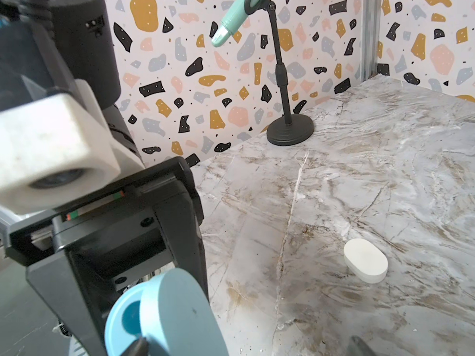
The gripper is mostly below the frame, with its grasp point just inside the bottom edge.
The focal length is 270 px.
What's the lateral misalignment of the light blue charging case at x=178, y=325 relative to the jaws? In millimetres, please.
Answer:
left: 27
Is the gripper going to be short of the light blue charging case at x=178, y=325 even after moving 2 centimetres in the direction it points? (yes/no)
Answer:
No
